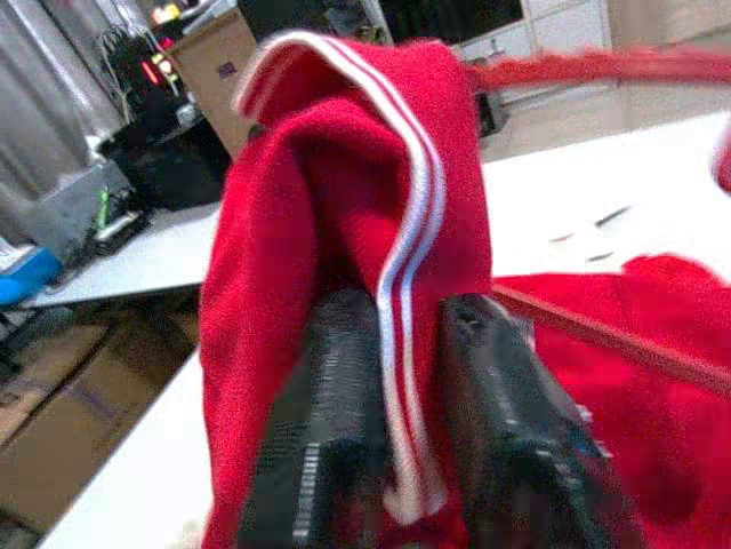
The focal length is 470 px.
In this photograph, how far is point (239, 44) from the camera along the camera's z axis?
34.03 inches

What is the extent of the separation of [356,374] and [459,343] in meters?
0.017

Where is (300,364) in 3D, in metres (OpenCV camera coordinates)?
(-0.010, 0.014, 0.072)

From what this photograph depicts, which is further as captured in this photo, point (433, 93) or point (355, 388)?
point (433, 93)

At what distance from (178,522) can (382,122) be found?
403mm

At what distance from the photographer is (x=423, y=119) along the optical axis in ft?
0.281

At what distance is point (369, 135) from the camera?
0.079 meters

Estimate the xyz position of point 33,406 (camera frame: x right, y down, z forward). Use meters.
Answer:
(-0.747, 0.298, 1.029)

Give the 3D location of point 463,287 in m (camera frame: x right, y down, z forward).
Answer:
(0.018, 0.003, 0.088)

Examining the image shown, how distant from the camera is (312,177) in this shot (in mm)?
86

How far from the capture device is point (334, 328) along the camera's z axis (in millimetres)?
77

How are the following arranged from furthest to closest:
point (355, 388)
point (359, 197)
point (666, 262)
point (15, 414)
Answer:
point (15, 414)
point (666, 262)
point (359, 197)
point (355, 388)

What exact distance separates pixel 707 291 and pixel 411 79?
0.878ft

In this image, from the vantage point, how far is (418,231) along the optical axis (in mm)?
78

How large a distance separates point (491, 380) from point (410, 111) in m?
0.048

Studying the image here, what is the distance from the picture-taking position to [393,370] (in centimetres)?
7.5

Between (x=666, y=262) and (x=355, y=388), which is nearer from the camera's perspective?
(x=355, y=388)

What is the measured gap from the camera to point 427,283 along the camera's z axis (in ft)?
0.269

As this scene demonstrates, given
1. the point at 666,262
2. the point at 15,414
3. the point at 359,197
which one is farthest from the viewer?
the point at 15,414

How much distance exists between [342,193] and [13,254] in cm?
134.8

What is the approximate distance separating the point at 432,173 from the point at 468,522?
5.4cm

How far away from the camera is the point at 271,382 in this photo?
86 mm

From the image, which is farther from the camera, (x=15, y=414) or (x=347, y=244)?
(x=15, y=414)
